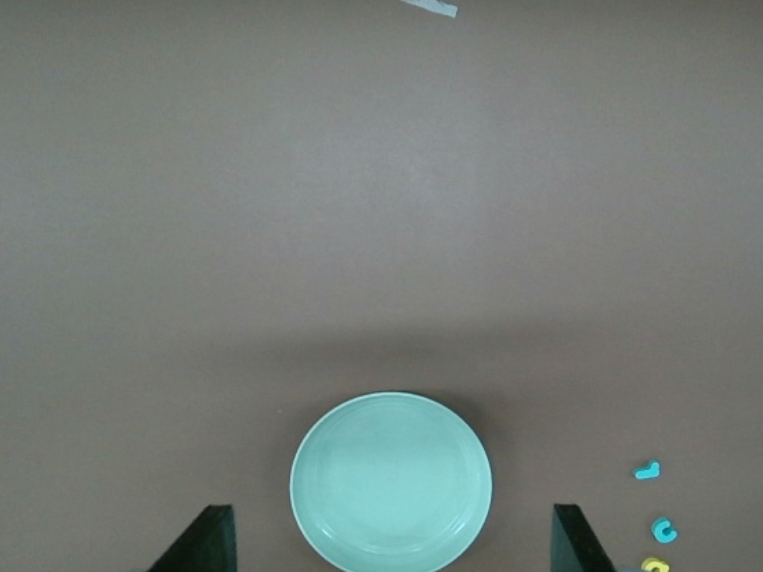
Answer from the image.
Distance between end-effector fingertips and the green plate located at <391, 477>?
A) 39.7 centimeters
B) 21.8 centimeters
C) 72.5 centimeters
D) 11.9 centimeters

A) 39.7 centimeters

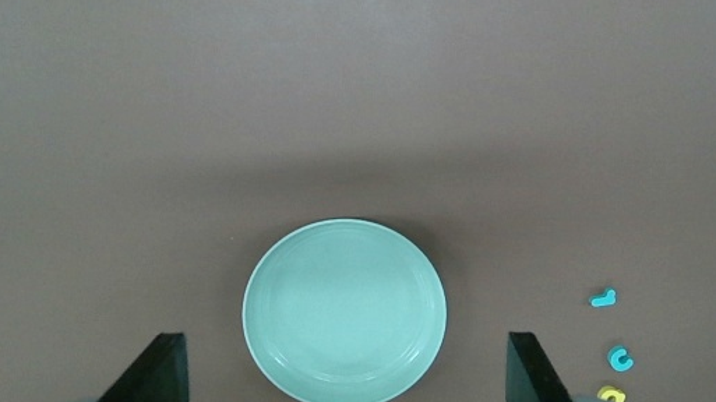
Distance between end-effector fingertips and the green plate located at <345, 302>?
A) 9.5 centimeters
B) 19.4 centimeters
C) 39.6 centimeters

C) 39.6 centimeters

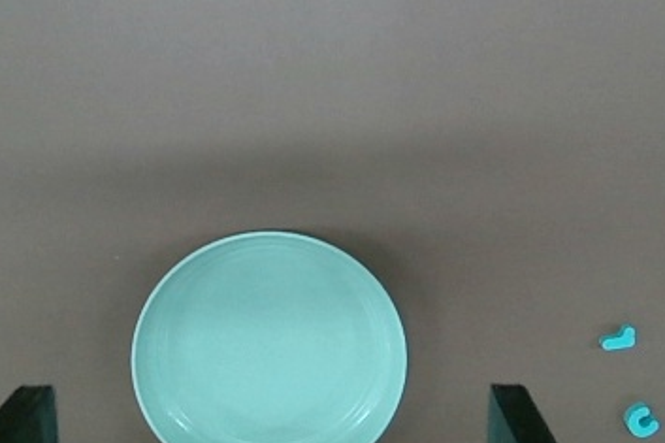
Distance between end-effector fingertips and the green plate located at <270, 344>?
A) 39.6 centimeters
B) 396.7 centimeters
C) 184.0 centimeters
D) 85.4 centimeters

A) 39.6 centimeters

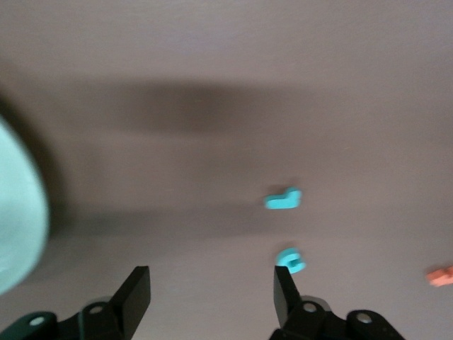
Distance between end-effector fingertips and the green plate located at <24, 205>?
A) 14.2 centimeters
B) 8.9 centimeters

A) 14.2 centimeters

